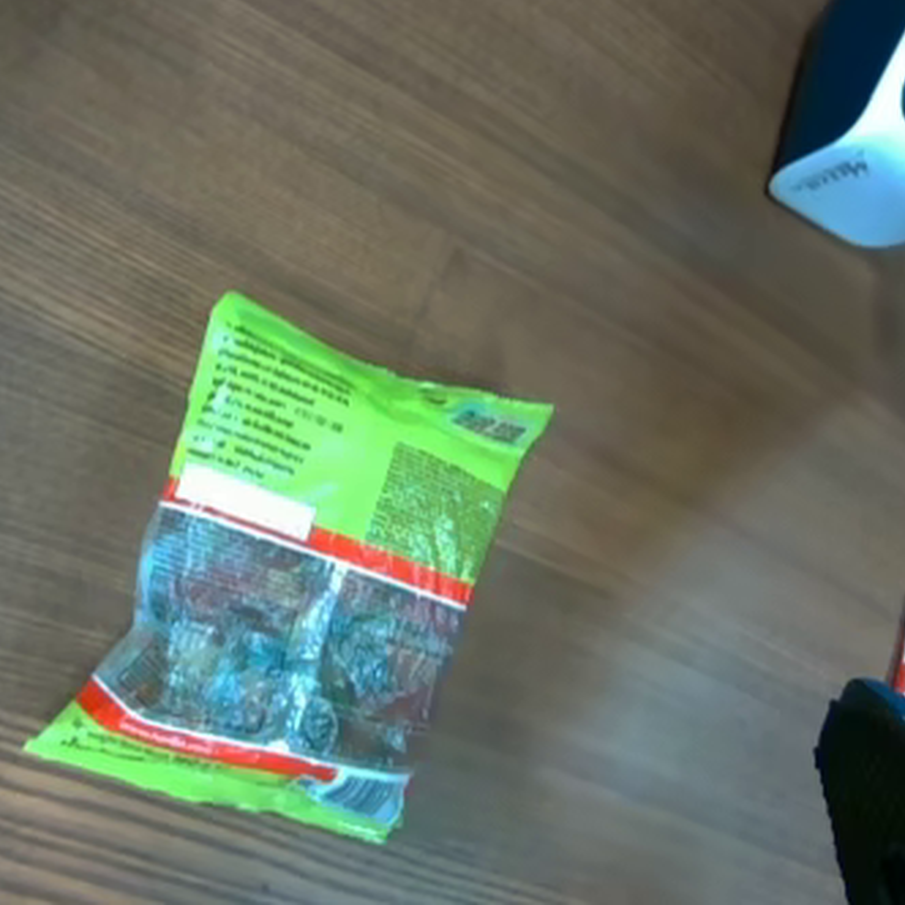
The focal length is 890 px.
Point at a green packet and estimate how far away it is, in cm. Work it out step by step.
Pixel: (252, 710)
Edges: (206, 800), (368, 366)
Size in pixels = sqrt((368 - 206)^2 + (800 - 366)^2) = 463 px
Actual size: about 15.8 cm
Depth = focal length * actual size / size in pixels = 890 * 15.8 / 463 = 30.4 cm
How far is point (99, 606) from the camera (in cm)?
29.8
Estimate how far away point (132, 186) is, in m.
0.303
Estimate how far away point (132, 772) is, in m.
0.290
